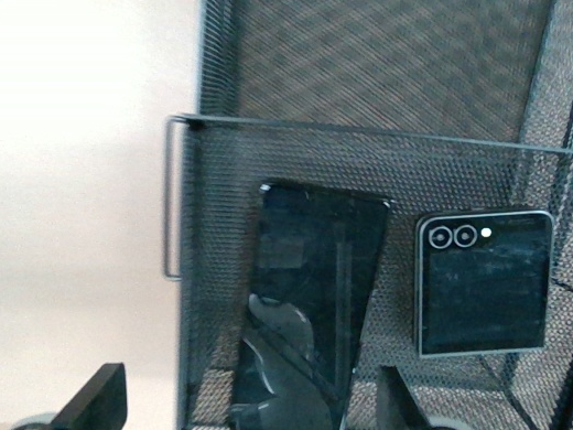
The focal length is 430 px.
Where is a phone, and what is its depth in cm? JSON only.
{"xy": [483, 262], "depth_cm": 22.7}
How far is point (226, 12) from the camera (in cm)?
25.2
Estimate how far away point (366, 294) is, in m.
0.238
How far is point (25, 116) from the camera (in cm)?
34.4
